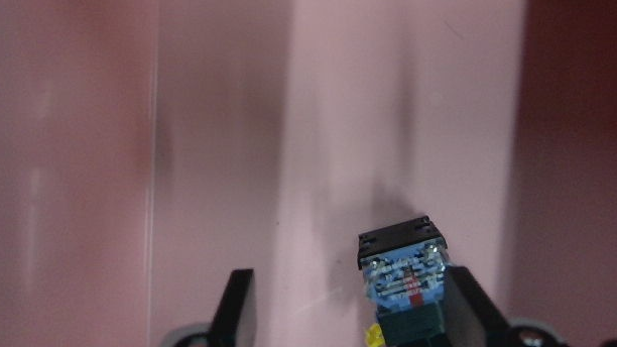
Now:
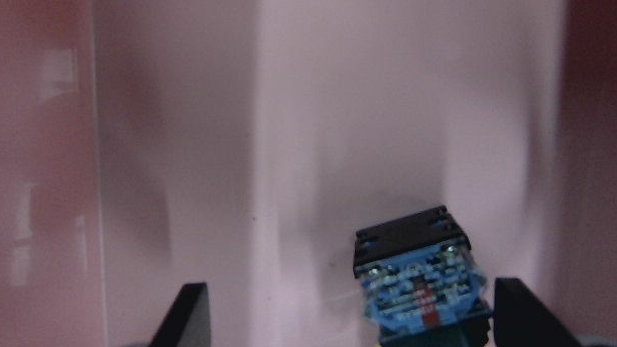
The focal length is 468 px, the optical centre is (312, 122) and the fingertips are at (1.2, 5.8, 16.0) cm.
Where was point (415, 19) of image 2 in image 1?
[407, 74]
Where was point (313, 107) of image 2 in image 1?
[327, 136]
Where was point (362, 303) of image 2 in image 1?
[365, 287]
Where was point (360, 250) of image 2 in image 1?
[363, 248]
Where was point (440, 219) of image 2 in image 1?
[424, 225]
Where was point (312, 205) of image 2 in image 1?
[324, 213]
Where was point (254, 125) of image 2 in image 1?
[281, 149]
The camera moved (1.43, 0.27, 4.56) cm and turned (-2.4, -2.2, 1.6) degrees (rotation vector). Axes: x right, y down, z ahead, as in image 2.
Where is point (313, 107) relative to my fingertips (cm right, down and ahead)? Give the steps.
Same point in image 1: (327, 136)
Lens distortion: small
Without the rotation = (327, 136) rotated by (2.4, 2.2, -1.6) degrees = (345, 116)
Parallax in x = 345 − 313 = 32 px
Pixels from centre = 345 − 312 = 33 px
Depth = (focal length × move right − pixels from centre × move ahead) / parallax = (468 × 1.43 − 33 × 4.56) / 32 = (669.24 − 150.48) / 32 = 518.76 / 32 = 16.2 cm
Right of the camera = (x − centre x) × depth / focal length = (313 − 312) × 16.2 / 468 = 0.0 cm
Down from the camera = (y − centre y) × depth / focal length = (107 − 122) × 16.2 / 468 = -0.5 cm
From the fingertips = (right, down, depth) − fingertips = (0.0, -0.5, 16.2) − (1.2, 5.8, 16.0) = (-1.2, -6.3, 0.2) cm
Between the fingers? no
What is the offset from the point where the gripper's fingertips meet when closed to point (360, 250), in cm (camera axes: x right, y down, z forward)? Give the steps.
Same point in image 1: (363, 248)
Lens distortion: small
Without the rotation = (363, 248) rotated by (2.4, 2.2, -1.6) degrees = (384, 226)
Parallax in x = 384 − 360 = 24 px
Pixels from centre = 384 − 312 = 72 px
Depth = (focal length × move right − pixels from centre × move ahead) / parallax = (468 × 1.43 − 72 × 4.56) / 24 = (669.24 − 328.32) / 24 = 340.92 / 24 = 14.2 cm
Right of the camera = (x − centre x) × depth / focal length = (360 − 312) × 14.2 / 468 = 1.5 cm
Down from the camera = (y − centre y) × depth / focal length = (250 − 122) × 14.2 / 468 = 3.9 cm
From the fingertips = (right, down, depth) − fingertips = (1.5, 3.9, 14.2) − (1.2, 5.8, 16.0) = (0.3, -1.9, -1.8) cm
Between the fingers? no
